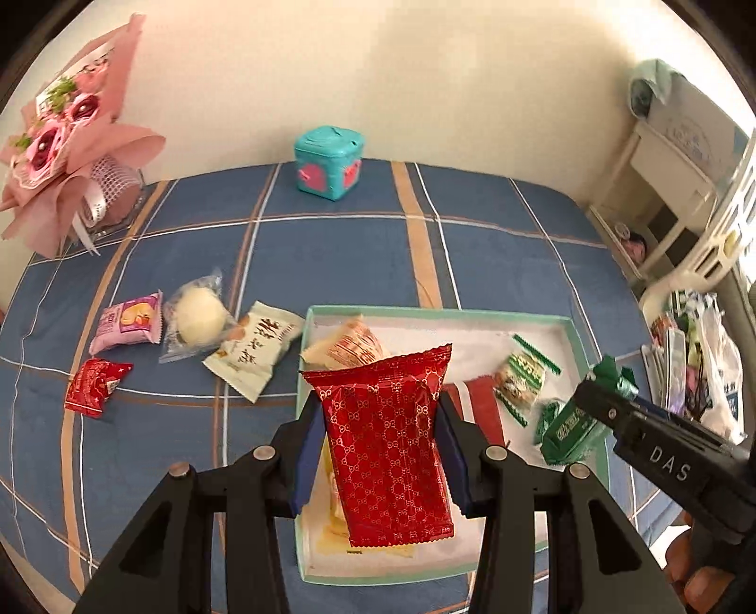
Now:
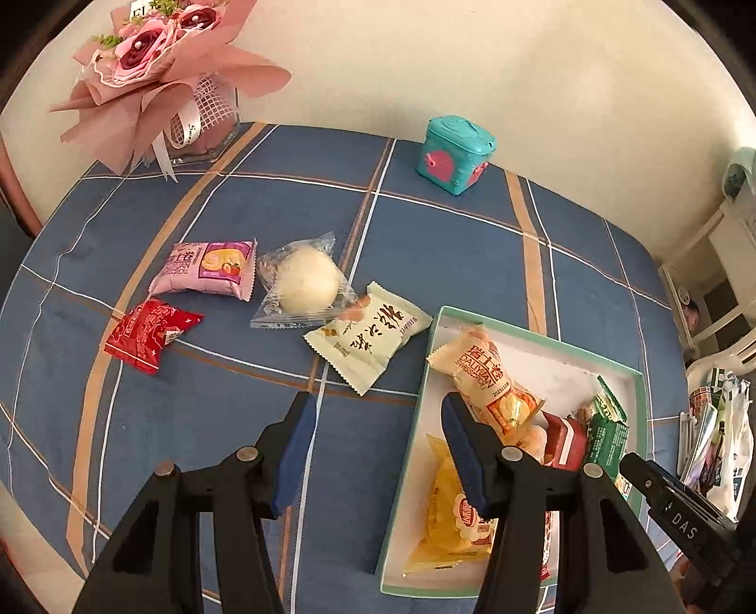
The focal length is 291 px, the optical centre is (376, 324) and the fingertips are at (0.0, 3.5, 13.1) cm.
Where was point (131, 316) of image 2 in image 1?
[77, 375]
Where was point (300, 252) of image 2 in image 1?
[187, 293]
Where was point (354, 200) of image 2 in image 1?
[239, 233]
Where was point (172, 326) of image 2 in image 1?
[110, 377]
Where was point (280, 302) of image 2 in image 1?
[180, 338]
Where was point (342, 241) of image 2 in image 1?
[230, 272]
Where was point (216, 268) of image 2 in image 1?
[131, 322]
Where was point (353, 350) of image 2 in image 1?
[241, 365]
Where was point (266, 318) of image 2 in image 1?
[170, 353]
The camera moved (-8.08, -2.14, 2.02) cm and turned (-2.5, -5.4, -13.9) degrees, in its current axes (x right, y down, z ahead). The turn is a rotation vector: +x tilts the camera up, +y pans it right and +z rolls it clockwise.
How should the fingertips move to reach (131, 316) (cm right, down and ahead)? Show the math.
In image 1: (77, 375)
Lens distortion: too large to triangulate
Depth ~ 17.4 cm
Right of the camera ~ -20.0 cm
Down from the camera ~ -0.7 cm
Offset = (right, down, depth) - fingertips = (-20.0, -0.7, 17.4) - (0.0, 3.5, 13.1) = (-20.0, -4.2, 4.3) cm
Between the fingers? no
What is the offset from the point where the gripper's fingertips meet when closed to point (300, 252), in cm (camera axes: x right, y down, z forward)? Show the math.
In image 1: (187, 293)
Lens distortion: too large to triangulate
Depth ~ 21.9 cm
Right of the camera ~ -6.0 cm
Down from the camera ~ -5.7 cm
Offset = (right, down, depth) - fingertips = (-6.0, -5.7, 21.9) - (0.0, 3.5, 13.1) = (-6.0, -9.2, 8.8) cm
Between the fingers? no
